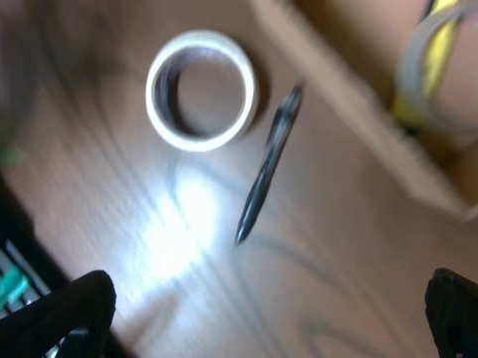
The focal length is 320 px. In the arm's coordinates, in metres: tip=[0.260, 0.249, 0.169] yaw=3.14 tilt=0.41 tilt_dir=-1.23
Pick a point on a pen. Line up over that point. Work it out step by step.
Pen: at (269, 166)
Going straight down, the gripper lands at: (299, 209)
Error right in the image ≈ -0.026 m
Error up in the image ≈ 0.037 m
Image right, in the arm's axes = (cos(yaw), sin(yaw)) = (cos(3.14), sin(3.14)) = (-1.000, 0.002)
Image up, in the arm's axes = (-sin(yaw), cos(yaw)) = (-0.002, -1.000)
Move = error right · image right + error up · image up = -0.026 · (-1.000, 0.002) + 0.037 · (-0.002, -1.000) = (0.026, -0.037) m
Goal = tip + move = (0.260, 0.249) + (0.026, -0.037) = (0.286, 0.212) m
Length of the move = √(0.026² + (-0.037)²) = 0.045 m
Lined up already (within 0.02 m)? 0.045 ≥ 0.02, so no
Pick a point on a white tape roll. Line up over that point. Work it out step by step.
White tape roll: at (200, 89)
Going straight down, the gripper lands at: (299, 209)
Error right in the image ≈ -0.087 m
Error up in the image ≈ 0.104 m
Image right, in the arm's axes = (cos(yaw), sin(yaw)) = (cos(3.14), sin(3.14)) = (-1.000, 0.002)
Image up, in the arm's axes = (-sin(yaw), cos(yaw)) = (-0.002, -1.000)
Move = error right · image right + error up · image up = -0.087 · (-1.000, 0.002) + 0.104 · (-0.002, -1.000) = (0.087, -0.104) m
Goal = tip + move = (0.260, 0.249) + (0.087, -0.104) = (0.347, 0.145) m
Length of the move = √(0.087² + (-0.104)²) = 0.136 m
Lined up already (within 0.02 m)? 0.136 ≥ 0.02, so no
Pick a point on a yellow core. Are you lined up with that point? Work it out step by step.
Yellow core: at (461, 61)
Going straight down, the gripper lands at: (299, 209)
Error right in the image ≈ 0.123 m
Error up in the image ≈ 0.118 m
Image right, in the arm's axes = (cos(yaw), sin(yaw)) = (cos(3.14), sin(3.14)) = (-1.000, 0.002)
Image up, in the arm's axes = (-sin(yaw), cos(yaw)) = (-0.002, -1.000)
Move = error right · image right + error up · image up = 0.123 · (-1.000, 0.002) + 0.118 · (-0.002, -1.000) = (-0.123, -0.118) m
Goal = tip + move = (0.260, 0.249) + (-0.123, -0.118) = (0.137, 0.131) m
Length of the move = √((-0.123)² + (-0.118)²) = 0.170 m
Lined up (within 0.02 m)? 0.170 ≥ 0.02, so no
